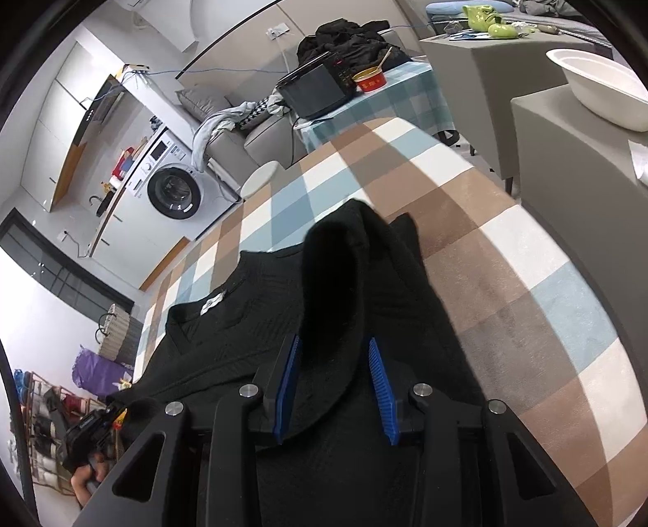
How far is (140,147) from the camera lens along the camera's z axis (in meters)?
1.714

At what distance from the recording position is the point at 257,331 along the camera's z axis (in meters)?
0.246

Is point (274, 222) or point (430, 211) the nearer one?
point (430, 211)

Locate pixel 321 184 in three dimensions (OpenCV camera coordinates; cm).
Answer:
(-0.4, -11.7, 36.4)

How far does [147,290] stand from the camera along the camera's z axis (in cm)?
268.6

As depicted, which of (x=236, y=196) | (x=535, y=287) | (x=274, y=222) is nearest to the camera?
(x=535, y=287)

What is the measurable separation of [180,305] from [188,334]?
0.072 metres

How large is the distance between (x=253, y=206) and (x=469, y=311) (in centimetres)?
41.5

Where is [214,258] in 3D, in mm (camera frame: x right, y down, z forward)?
(-204, -12, 443)

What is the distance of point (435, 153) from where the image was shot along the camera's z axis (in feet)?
0.858

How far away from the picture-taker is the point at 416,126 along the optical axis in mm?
891

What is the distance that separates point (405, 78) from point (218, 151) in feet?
4.341

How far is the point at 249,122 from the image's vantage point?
1593mm

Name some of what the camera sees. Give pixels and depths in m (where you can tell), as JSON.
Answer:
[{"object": "black box", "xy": [319, 92], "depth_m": 0.834}, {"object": "garment", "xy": [249, 327], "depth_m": 0.257}, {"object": "white basin", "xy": [602, 88]}]

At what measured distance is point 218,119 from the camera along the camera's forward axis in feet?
4.810

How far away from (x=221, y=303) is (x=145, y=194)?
2317 mm

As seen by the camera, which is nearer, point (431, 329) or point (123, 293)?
point (431, 329)

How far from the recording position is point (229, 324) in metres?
0.287
